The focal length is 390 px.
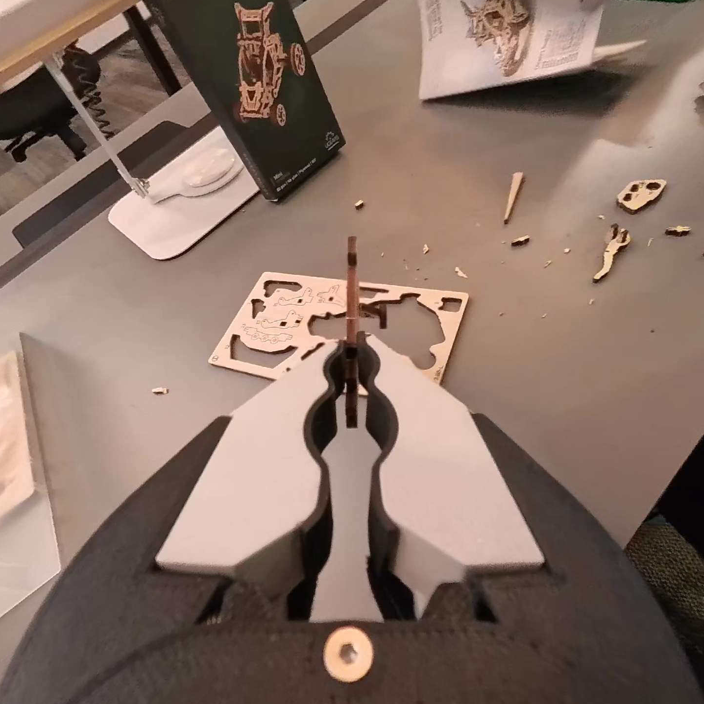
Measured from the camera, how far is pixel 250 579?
61 mm

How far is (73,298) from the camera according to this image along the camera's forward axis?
1.278 feet

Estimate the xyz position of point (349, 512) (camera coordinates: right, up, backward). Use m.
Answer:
(-0.002, -0.086, -0.201)

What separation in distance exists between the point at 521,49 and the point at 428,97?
90 millimetres

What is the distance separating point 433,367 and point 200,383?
165 mm

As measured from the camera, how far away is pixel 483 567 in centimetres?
6.0

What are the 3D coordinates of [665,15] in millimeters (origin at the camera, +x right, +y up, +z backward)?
(285, 302, -385)

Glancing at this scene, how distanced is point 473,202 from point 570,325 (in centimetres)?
13.3

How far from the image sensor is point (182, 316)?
330 mm

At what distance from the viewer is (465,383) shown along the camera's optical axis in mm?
226

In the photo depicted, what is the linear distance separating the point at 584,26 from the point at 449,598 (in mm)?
413

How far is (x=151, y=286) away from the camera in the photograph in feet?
1.20

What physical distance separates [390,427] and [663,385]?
179 millimetres

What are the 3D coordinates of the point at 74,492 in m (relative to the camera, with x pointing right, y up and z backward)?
(-0.185, -0.095, -0.255)

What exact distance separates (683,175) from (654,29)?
207 mm

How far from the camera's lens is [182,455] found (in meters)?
0.08

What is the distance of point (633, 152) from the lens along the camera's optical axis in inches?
11.63

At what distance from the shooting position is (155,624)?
2.07 inches
